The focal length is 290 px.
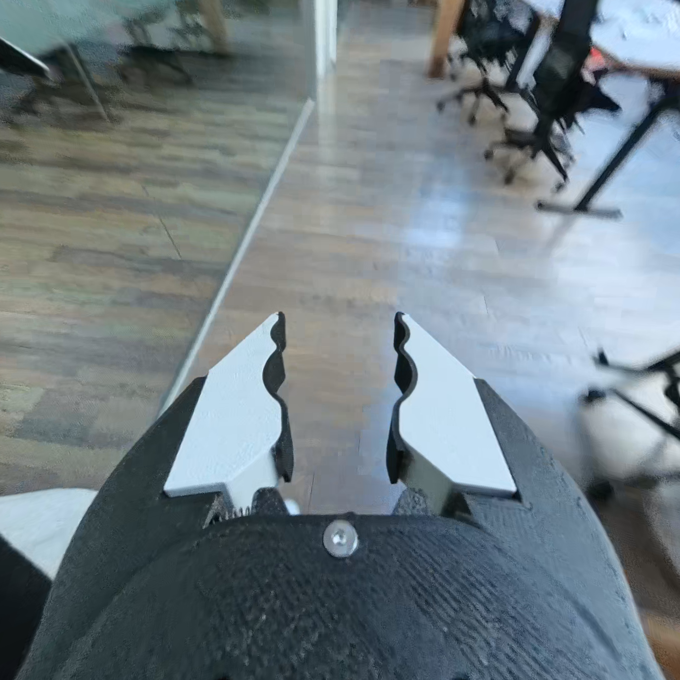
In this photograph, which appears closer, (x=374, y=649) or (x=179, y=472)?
(x=374, y=649)

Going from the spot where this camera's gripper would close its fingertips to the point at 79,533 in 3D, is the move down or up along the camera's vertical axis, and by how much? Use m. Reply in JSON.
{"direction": "down", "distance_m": 0.051}

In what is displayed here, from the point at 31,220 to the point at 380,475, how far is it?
8.104 ft

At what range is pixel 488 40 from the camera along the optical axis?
2.375 metres

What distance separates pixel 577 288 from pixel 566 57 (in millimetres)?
1422

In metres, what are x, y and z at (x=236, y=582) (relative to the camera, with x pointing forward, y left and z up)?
(0.045, 0.016, -0.038)

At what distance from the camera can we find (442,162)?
7.649 ft

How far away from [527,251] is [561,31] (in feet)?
4.517

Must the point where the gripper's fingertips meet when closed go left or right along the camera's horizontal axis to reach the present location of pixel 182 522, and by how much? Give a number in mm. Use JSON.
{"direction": "left", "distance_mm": 30}

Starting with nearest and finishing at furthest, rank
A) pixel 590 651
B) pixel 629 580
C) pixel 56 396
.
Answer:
pixel 590 651 < pixel 629 580 < pixel 56 396

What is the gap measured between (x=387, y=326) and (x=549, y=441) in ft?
2.642

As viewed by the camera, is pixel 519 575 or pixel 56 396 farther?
pixel 56 396

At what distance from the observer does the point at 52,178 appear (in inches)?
78.64

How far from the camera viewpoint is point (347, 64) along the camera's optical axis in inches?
142.74

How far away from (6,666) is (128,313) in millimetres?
1448

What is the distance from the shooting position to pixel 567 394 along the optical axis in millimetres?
1243

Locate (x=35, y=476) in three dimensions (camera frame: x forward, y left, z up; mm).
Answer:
(986, 1053, -473)

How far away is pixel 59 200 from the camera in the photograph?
186.5cm

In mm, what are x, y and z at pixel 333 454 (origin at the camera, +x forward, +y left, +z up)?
(1062, 26, -428)

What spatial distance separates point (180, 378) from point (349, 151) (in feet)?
7.309

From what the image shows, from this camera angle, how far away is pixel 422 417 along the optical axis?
0.078 m

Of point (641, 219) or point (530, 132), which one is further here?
point (530, 132)

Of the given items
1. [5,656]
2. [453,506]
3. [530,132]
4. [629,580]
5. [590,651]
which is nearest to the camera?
[590,651]

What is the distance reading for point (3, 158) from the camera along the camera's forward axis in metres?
2.101

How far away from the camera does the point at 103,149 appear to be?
2240mm

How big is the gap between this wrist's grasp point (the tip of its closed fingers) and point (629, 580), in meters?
1.402

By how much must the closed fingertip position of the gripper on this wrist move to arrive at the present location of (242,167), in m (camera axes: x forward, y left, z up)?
(2.039, 0.747, 1.312)
